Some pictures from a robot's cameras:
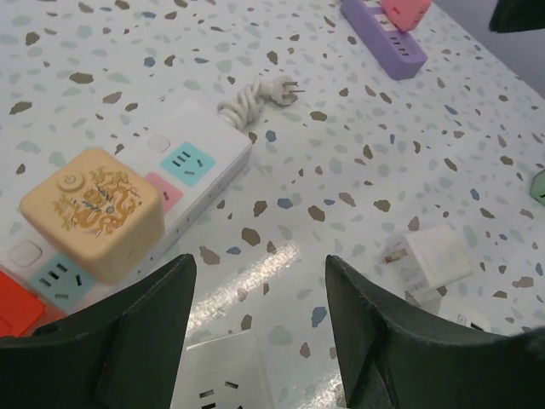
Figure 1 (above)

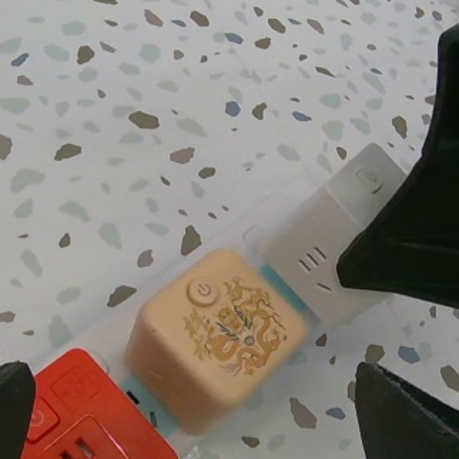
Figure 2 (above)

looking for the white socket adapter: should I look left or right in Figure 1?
Right.
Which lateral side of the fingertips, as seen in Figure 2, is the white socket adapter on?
Right.
